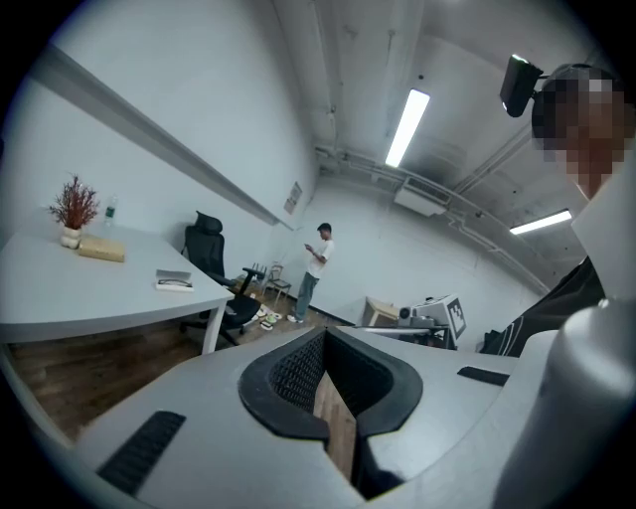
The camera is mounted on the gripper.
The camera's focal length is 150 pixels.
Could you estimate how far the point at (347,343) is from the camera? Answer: 8.1 centimetres
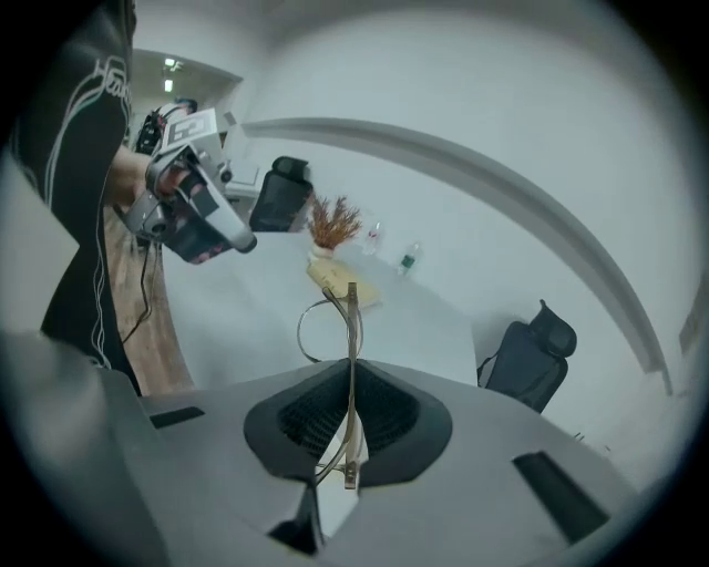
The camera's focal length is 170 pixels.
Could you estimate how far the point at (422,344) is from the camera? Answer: 48.0 centimetres
